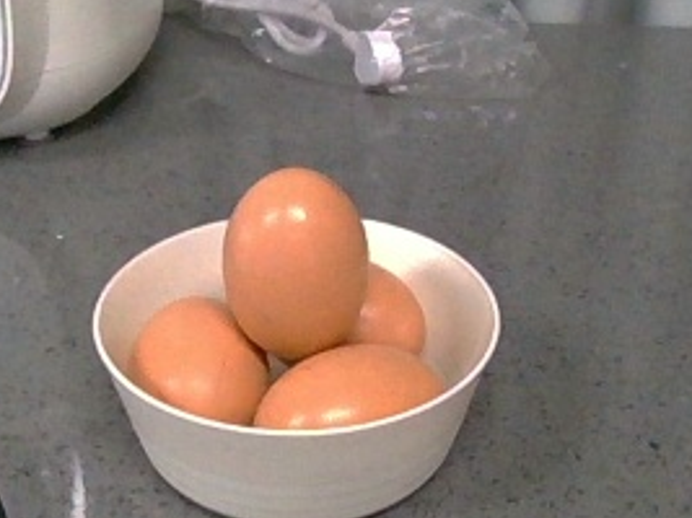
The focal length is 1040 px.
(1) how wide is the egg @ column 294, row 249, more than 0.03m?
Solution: Yes.
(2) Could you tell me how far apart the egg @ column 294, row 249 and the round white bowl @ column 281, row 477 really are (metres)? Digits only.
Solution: 0.061
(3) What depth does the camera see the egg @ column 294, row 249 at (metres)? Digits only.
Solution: 0.282
